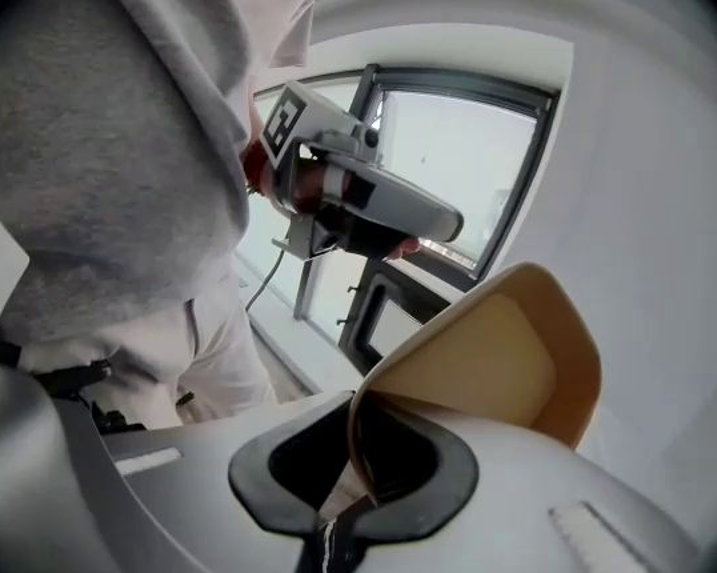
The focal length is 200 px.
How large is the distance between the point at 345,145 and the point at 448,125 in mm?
1069

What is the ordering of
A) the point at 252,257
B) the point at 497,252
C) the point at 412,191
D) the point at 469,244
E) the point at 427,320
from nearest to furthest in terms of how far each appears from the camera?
the point at 412,191 → the point at 427,320 → the point at 497,252 → the point at 469,244 → the point at 252,257

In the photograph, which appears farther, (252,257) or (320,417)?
(252,257)

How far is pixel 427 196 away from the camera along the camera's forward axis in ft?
0.40

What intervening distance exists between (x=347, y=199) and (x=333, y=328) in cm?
131.7

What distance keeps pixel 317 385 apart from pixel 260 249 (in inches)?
52.35

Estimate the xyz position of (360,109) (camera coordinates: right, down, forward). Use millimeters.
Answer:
(11, -963, 901)

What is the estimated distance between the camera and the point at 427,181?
98.0 centimetres

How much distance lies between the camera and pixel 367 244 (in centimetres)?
18.4

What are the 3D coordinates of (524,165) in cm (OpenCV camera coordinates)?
(63.7, -47.3, 58.2)

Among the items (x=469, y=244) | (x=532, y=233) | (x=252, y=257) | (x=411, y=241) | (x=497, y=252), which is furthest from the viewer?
(x=252, y=257)

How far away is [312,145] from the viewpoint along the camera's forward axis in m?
0.13

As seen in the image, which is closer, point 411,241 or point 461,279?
point 411,241

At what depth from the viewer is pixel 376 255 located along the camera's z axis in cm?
18.5

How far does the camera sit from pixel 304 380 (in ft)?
3.63

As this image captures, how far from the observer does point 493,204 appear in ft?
2.67

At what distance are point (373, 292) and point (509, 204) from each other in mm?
697

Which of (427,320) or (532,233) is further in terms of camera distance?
(532,233)

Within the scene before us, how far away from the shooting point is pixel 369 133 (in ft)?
0.50

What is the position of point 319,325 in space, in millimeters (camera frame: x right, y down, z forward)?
(-298, 297, 1483)

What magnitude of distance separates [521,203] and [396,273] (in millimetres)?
676

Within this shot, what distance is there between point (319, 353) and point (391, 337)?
3.332ft

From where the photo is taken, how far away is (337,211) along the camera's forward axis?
6.81 inches
